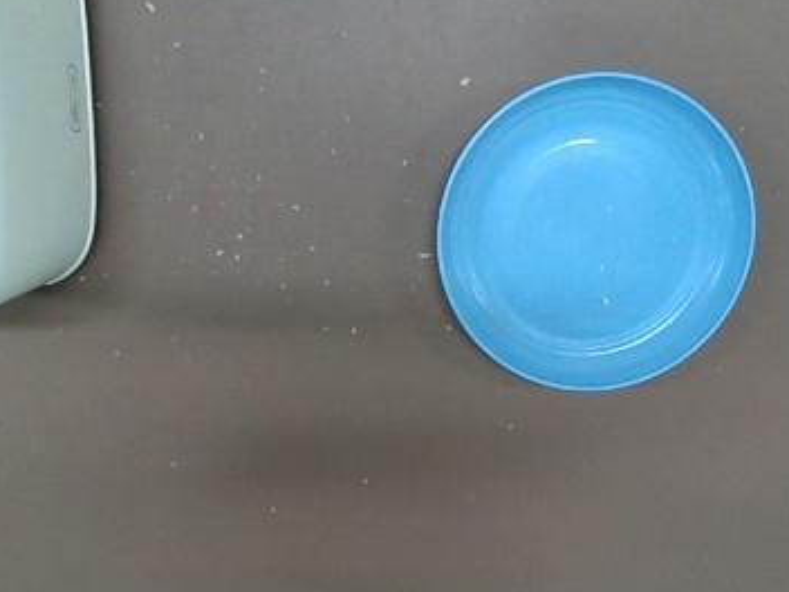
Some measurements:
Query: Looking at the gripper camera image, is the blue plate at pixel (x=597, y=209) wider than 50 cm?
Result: No
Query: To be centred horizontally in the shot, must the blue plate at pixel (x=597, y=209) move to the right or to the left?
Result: Left
